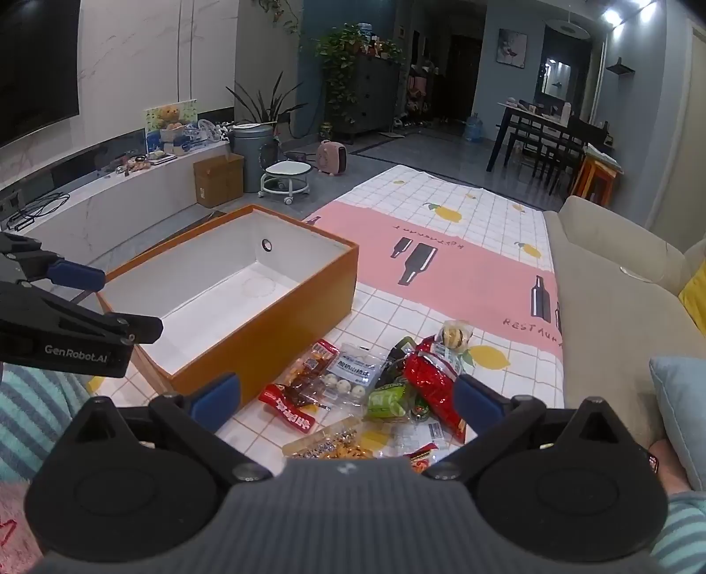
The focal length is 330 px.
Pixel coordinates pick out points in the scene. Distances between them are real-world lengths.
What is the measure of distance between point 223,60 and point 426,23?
4.235m

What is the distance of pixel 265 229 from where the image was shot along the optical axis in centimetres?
54.9

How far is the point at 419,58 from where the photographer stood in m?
4.250

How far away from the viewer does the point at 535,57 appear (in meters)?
3.193

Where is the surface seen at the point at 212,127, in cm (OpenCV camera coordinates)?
(-83.1, -104.3, 170.1)

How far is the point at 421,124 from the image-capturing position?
14.865 feet

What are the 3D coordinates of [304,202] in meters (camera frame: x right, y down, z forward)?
(-0.243, -0.527, 1.768)

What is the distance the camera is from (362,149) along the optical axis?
290.3 centimetres

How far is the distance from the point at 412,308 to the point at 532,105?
374.0cm

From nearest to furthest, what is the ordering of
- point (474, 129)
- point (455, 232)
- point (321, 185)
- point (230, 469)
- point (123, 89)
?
point (230, 469) < point (455, 232) < point (123, 89) < point (321, 185) < point (474, 129)

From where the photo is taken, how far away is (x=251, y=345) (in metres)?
0.333

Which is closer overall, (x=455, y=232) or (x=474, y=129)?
(x=455, y=232)

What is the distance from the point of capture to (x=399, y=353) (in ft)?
1.448

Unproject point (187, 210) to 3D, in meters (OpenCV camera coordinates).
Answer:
(-0.883, -0.480, 1.623)

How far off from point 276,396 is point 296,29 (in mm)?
2791

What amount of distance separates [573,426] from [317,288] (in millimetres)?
357

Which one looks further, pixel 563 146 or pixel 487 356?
pixel 563 146

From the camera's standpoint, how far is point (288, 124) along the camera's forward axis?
2523mm

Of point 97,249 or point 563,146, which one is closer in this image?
point 97,249

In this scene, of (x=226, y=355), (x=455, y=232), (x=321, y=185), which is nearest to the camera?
(x=226, y=355)

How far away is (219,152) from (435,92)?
466.5cm

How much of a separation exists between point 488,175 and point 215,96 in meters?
2.448

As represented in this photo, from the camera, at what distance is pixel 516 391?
1.350 feet
